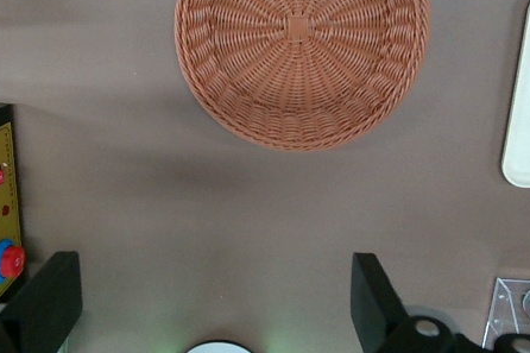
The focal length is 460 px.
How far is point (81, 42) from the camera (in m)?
0.601
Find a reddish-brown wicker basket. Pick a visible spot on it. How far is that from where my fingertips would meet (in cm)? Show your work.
Where the fingertips would meet: at (219, 259), depth ≈ 16.3 cm
Reddish-brown wicker basket: at (304, 13), depth ≈ 56.7 cm
Ahead = object depth - fingertip depth = 56.7 - 16.3 = 40.4 cm
Right of the fingertips ≈ 7.5 cm
Down from the fingertips ≈ -17.3 cm
Straight-line distance = √(ahead² + right² + down²) = √(40.4² + 7.5² + (-17.3)²) = 44.6 cm
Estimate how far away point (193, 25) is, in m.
0.548
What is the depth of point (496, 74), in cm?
58.8
